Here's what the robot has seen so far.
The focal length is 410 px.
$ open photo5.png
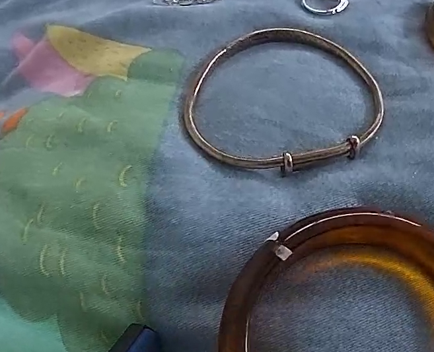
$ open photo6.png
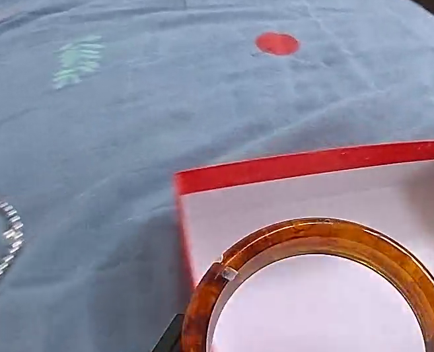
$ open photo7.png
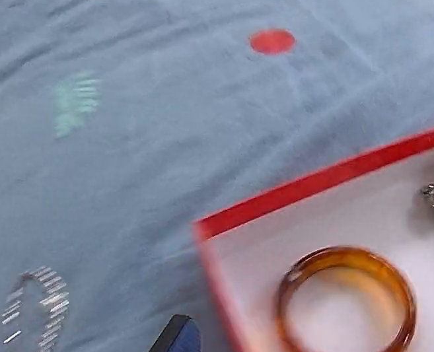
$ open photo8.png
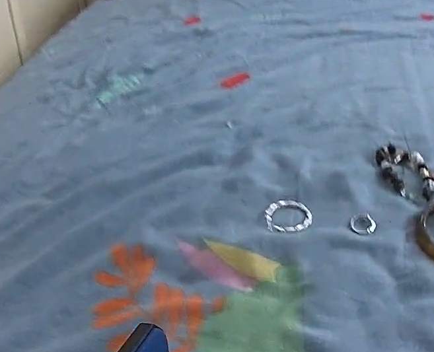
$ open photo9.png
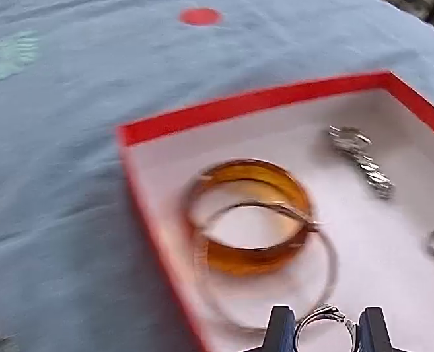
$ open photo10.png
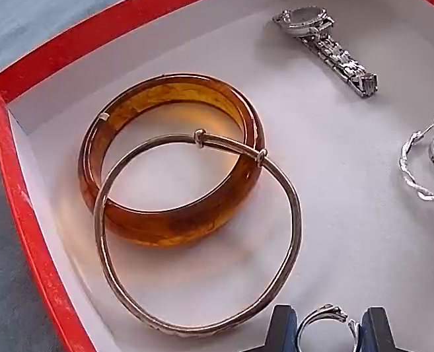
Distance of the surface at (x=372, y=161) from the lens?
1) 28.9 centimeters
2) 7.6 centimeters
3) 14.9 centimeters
3
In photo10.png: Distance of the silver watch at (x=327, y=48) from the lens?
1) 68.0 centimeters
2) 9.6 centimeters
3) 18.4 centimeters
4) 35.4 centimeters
3
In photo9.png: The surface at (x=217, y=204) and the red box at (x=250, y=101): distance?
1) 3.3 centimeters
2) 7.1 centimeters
2
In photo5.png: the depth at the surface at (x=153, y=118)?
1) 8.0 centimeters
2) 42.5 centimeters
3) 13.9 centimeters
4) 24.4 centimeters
3
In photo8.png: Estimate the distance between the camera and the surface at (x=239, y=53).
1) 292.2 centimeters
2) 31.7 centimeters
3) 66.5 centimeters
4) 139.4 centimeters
3
